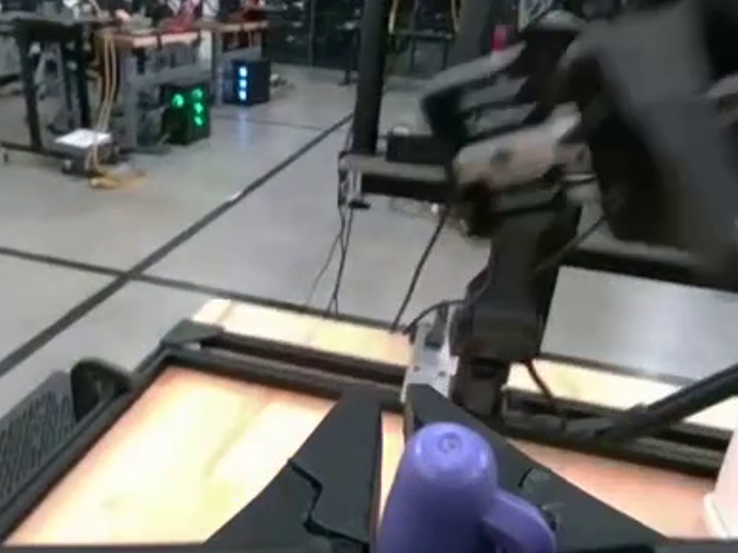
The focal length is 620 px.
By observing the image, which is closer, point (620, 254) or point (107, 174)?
point (620, 254)

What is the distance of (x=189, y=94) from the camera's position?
16.565 feet

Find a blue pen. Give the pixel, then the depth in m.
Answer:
[449, 492], 0.068 m

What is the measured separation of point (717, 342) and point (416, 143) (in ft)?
7.369

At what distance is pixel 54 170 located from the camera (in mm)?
4100

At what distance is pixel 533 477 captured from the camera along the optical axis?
7.0 centimetres

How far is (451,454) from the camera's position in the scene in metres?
0.072

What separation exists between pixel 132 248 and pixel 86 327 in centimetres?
81.7

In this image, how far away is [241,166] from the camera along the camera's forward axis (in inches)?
181.56

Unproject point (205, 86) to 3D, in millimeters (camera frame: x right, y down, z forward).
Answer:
(-1405, -1613, 5225)

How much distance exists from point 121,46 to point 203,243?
2103 millimetres

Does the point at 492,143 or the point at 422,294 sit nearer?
the point at 492,143

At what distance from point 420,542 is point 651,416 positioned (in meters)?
0.643

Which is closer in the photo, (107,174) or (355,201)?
(355,201)

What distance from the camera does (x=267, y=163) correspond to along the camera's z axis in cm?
473.7

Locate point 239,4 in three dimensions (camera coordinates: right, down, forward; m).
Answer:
(-1.101, -2.286, 5.200)

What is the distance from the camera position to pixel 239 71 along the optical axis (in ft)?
18.239

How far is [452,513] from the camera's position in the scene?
2.60 inches
